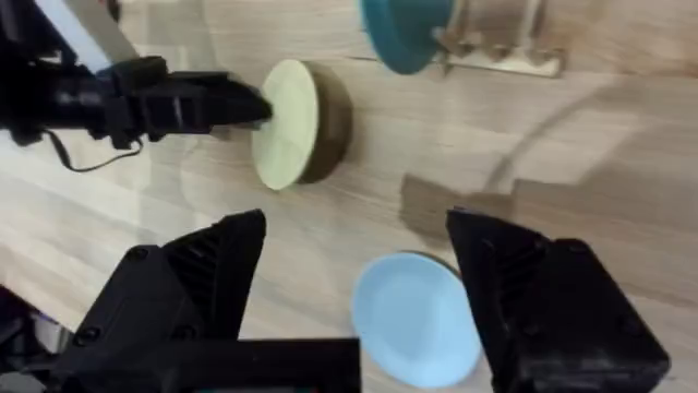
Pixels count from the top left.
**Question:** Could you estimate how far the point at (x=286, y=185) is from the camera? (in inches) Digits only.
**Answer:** 13.8

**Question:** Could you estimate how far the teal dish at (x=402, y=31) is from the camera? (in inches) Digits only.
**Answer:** 9.0

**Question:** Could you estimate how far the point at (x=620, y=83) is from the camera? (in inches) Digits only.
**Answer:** 9.9

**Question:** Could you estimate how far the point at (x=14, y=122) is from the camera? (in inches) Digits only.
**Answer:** 13.3

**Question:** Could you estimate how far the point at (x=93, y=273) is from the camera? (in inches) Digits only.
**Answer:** 23.3

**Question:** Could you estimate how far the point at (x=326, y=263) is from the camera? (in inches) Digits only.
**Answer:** 15.0

